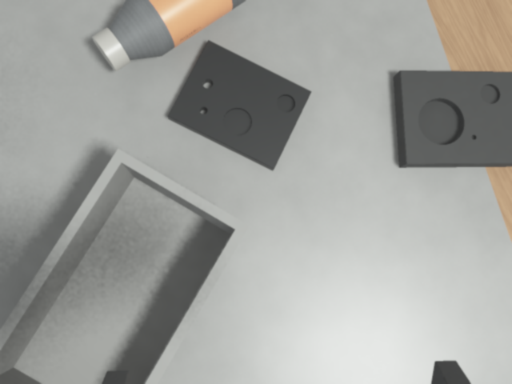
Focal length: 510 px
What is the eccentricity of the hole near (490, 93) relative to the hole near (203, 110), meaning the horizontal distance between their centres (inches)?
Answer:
9.3
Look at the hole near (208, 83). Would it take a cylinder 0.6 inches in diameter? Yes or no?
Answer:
no
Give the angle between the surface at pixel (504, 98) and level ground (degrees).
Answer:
1
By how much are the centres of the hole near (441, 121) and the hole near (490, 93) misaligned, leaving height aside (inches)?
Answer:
2.0
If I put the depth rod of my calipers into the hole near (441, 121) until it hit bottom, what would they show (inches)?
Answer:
0.3
